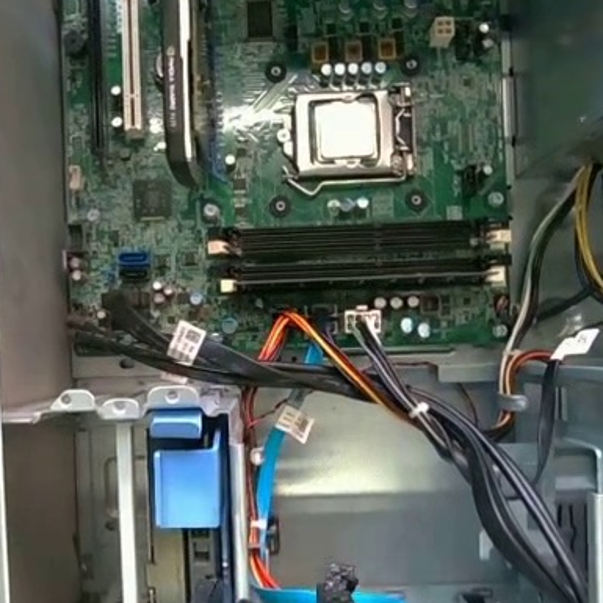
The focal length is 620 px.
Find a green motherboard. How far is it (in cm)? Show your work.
Pixel: (285, 143)
Edge pixels: (66, 165), (505, 165)
Span in pixels = 505 - 66 = 439 px
Actual span ~ 24.5 cm
Distance from the camera = focal length * actual span / span in pixels = 620 * 24.5 / 439 = 34.6 cm
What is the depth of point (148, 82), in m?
0.344
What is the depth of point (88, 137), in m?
0.348
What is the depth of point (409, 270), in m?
0.335
